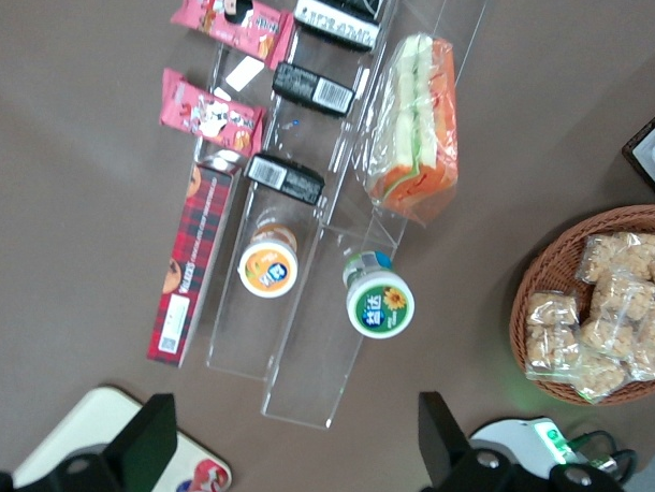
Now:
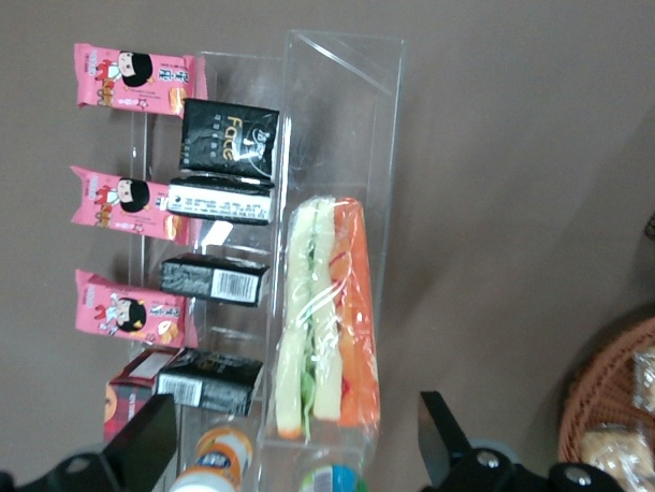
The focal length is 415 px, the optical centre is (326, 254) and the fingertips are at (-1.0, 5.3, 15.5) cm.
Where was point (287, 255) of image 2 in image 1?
[390, 73]
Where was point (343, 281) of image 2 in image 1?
[439, 93]
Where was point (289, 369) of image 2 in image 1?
[405, 127]
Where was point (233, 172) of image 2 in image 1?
[346, 2]
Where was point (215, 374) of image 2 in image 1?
[296, 168]
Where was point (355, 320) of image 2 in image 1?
[448, 121]
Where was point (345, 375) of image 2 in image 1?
[439, 147]
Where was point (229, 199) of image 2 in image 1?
[346, 20]
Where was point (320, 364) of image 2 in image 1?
[425, 136]
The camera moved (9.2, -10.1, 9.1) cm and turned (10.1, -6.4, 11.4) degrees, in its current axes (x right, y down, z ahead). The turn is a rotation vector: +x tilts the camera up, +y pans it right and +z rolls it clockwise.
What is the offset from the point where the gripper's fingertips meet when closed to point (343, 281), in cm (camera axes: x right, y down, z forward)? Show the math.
Same point in image 1: (439, 93)
Lens distortion: small
Corrected for the turn = (439, 93) rotated by (-10.1, 6.4, -11.4) degrees = (456, 146)
Parallax in y = 146 - 281 = -135 px
Pixels from centre = 146 - 254 = -108 px
Depth = (focal length * move down - pixels from centre * move ahead) / parallax = (415 * (-10.1) - (-108) * 9.1) / (-135) = (-4191.5 - (-982.8)) / (-135) = -3208.7 / (-135) = 23.8 cm
Right of the camera = (x - centre x) * depth / focal length = (343 - 326) * 23.8 / 415 = 1.0 cm
Down from the camera = (y - centre y) * depth / focal length = (281 - 254) * 23.8 / 415 = 1.5 cm
From the fingertips = (right, down, depth) - fingertips = (1.0, 1.5, 23.8) - (-1.0, 5.3, 15.5) = (2.0, -3.8, 8.3) cm
If I closed now, would that point be between the fingertips? no
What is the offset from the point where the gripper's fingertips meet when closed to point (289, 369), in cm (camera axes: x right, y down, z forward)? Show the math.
Same point in image 1: (405, 127)
Lens distortion: small
Corrected for the turn = (405, 127) rotated by (-10.1, 6.4, -11.4) degrees = (430, 184)
Parallax in y = 184 - 369 = -185 px
Pixels from centre = 184 - 254 = -70 px
Depth = (focal length * move down - pixels from centre * move ahead) / parallax = (415 * (-10.1) - (-70) * 9.1) / (-185) = (-4191.5 - (-637)) / (-185) = -3554.5 / (-185) = 19.2 cm
Right of the camera = (x - centre x) * depth / focal length = (289 - 326) * 19.2 / 415 = -1.7 cm
Down from the camera = (y - centre y) * depth / focal length = (369 - 254) * 19.2 / 415 = 5.3 cm
From the fingertips = (right, down, depth) - fingertips = (-1.7, 5.3, 19.2) - (-1.0, 5.3, 15.5) = (-0.7, 0.0, 3.7) cm
If I closed now, would that point be between the fingertips? no
